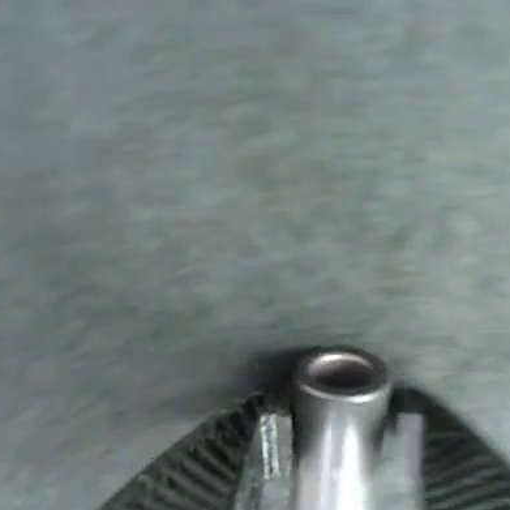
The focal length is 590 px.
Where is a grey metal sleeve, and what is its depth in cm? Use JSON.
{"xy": [337, 444], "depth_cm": 11.7}
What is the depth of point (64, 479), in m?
0.146
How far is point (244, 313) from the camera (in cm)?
12.6
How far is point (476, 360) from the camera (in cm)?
13.2
